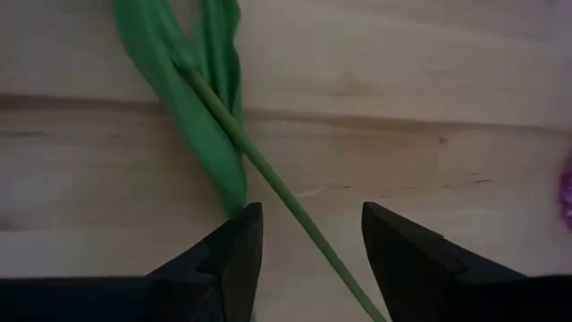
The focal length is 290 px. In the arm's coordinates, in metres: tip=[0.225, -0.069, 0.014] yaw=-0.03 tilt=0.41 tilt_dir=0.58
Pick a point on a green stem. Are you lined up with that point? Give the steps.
Green stem: at (286, 192)
Where the gripper would land: (293, 200)
Gap right in the picture ≈ -0.003 m
Gap up in the picture ≈ 0.004 m
Picture right, in the arm's axes = (cos(yaw), sin(yaw)) = (cos(-0.03), sin(-0.03)) = (1.000, -0.030)
Picture up, in the arm's axes = (-sin(yaw), cos(yaw)) = (0.030, 1.000)
Move = gap right × picture right + gap up × picture up = -0.003 × (1.000, -0.030) + 0.004 × (0.030, 1.000) = (-0.003, 0.004) m
Target = tip + move = (0.225, -0.069) + (-0.003, 0.004) = (0.222, -0.065) m
Length of the move = √((-0.003)² + 0.004²) = 0.005 m
Lined up (within 0.02 m)? 0.005 < 0.02, so yes
